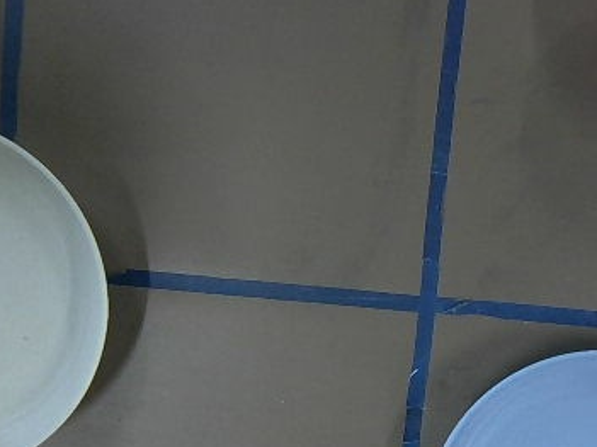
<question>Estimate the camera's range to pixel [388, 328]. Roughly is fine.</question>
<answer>46 cm.</answer>
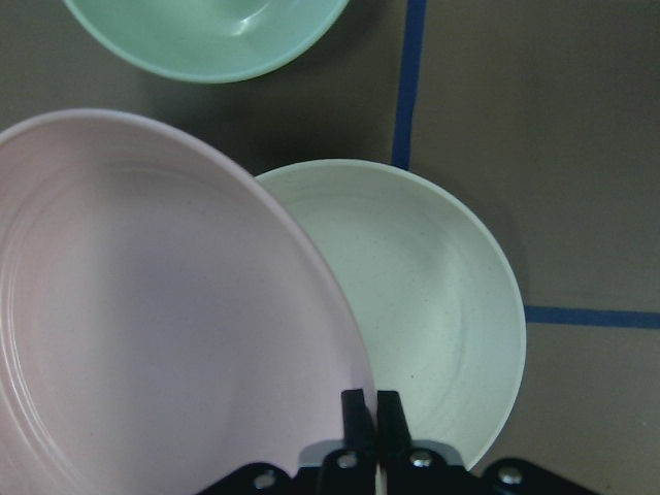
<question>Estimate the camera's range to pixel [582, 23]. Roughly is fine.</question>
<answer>26 cm.</answer>
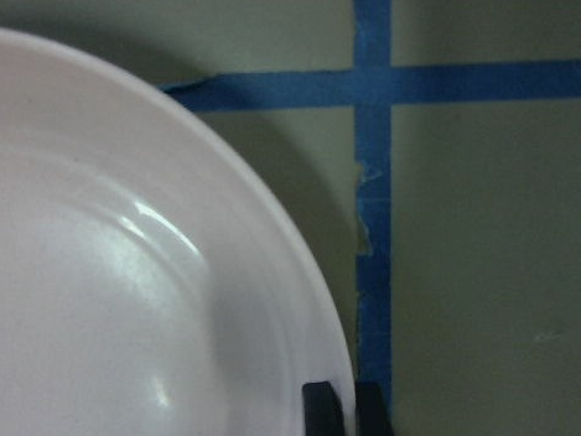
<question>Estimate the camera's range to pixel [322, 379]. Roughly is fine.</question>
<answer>15 cm.</answer>
